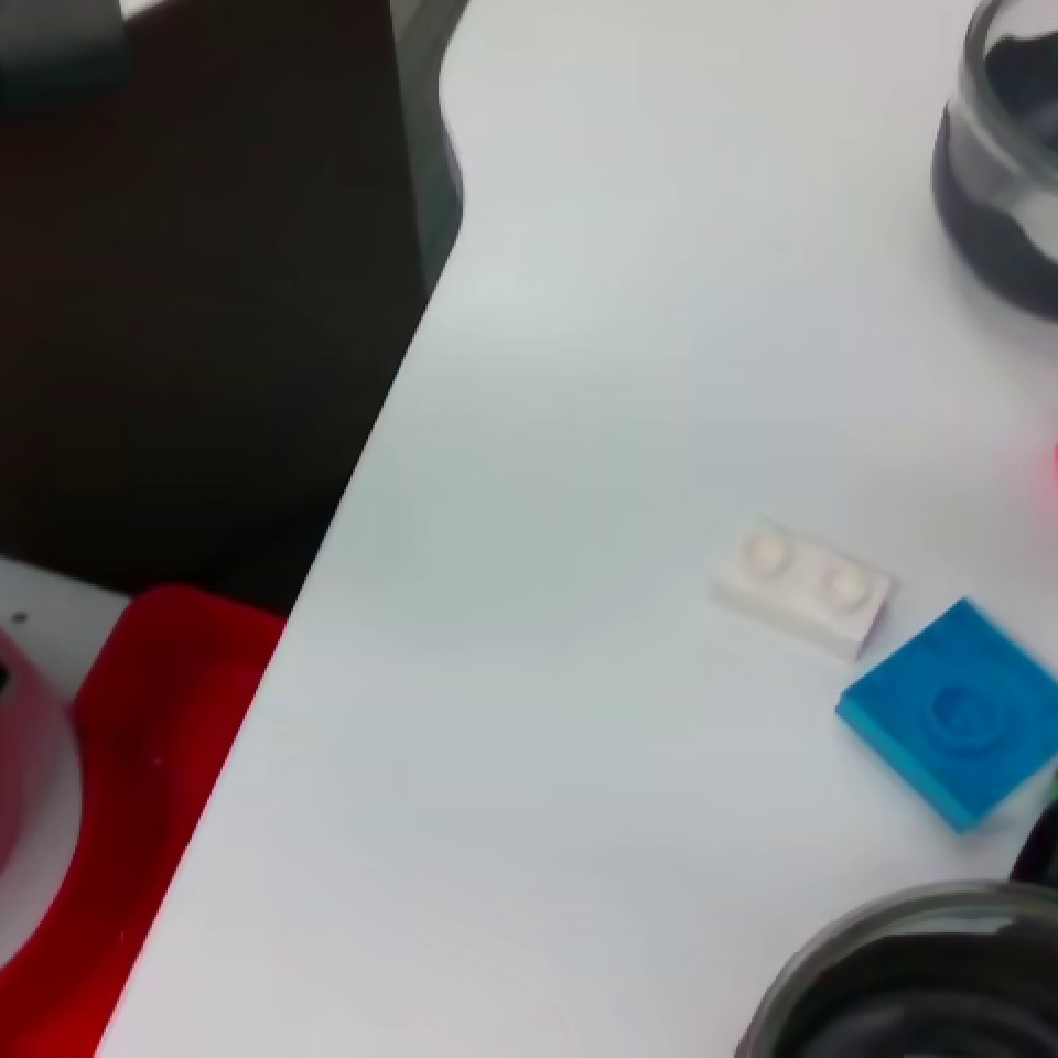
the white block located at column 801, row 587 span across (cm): 2.0
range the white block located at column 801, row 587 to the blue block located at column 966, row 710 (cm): 3.9
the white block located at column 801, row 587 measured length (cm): 3.2
